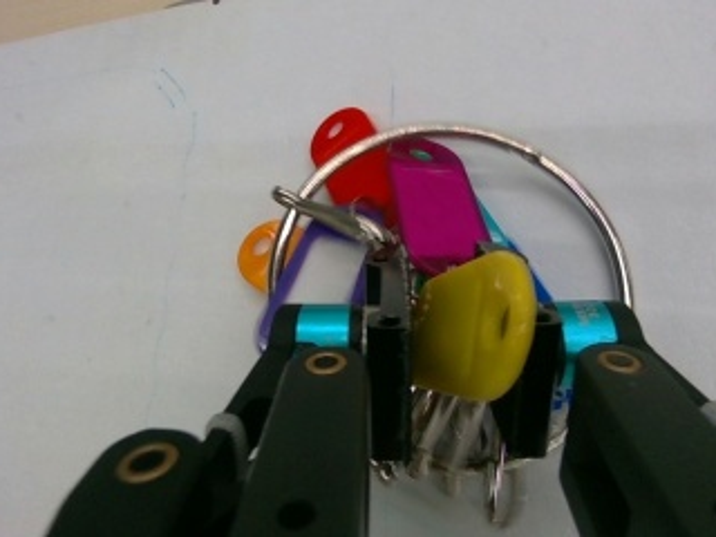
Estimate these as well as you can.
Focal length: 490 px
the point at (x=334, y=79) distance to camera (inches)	6.3
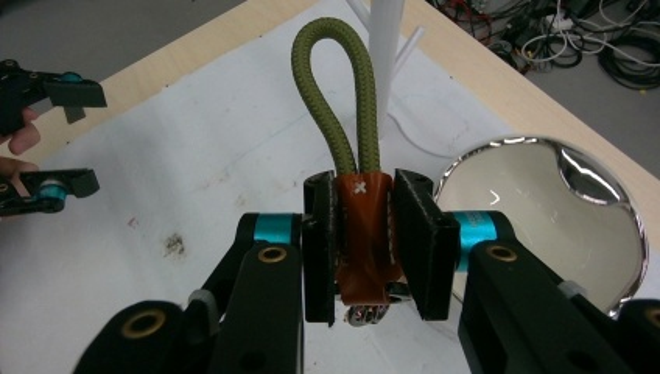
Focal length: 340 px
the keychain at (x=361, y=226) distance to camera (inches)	3.9
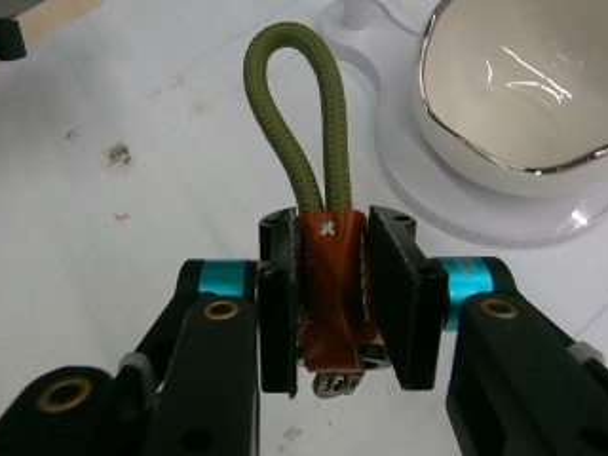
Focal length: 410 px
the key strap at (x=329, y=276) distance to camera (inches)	4.0
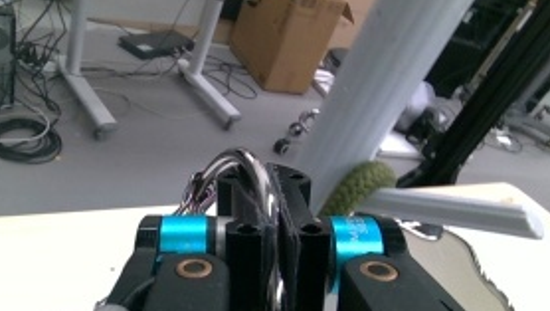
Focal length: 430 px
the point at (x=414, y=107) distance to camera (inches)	94.0
